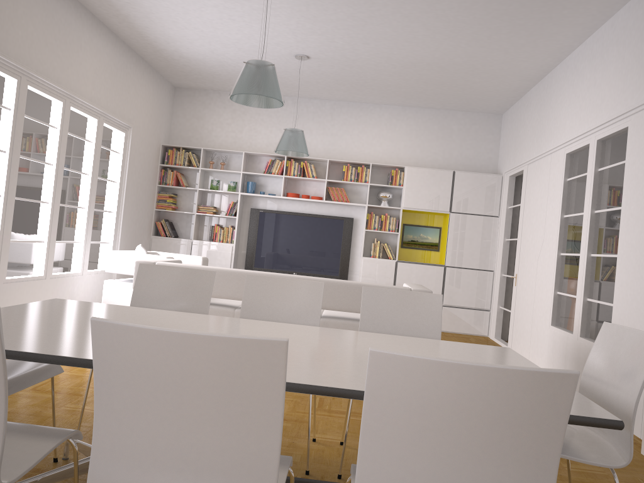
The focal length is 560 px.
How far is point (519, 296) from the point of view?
7.10 meters

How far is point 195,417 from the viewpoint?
52.5 inches

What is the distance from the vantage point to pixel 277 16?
588cm

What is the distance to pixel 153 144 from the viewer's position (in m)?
8.56

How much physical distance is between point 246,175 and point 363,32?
3595 mm

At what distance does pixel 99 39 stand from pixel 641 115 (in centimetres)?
572

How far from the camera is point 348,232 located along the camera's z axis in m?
8.84

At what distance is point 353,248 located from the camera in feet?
29.2

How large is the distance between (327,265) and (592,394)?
21.5ft

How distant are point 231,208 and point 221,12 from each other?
3.51 metres

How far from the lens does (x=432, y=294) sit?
3.30 m

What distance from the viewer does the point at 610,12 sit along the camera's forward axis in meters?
5.06

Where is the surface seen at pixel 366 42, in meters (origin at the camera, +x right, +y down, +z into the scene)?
(0.51, -2.15, 6.38)

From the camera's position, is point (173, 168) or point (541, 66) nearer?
point (541, 66)

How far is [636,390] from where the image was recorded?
2.04 meters

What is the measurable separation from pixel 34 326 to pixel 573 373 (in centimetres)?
193

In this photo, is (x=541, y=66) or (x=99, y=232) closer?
(x=541, y=66)

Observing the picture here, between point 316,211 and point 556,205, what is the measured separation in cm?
391

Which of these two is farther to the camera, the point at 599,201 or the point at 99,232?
the point at 99,232

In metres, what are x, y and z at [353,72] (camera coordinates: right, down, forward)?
(0.43, -2.13, 7.51)

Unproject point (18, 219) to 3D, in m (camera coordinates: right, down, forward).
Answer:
(-2.94, -0.10, 5.41)

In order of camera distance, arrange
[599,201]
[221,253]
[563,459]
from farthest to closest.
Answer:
[221,253] → [599,201] → [563,459]

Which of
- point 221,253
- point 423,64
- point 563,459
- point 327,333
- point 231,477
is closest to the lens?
point 231,477
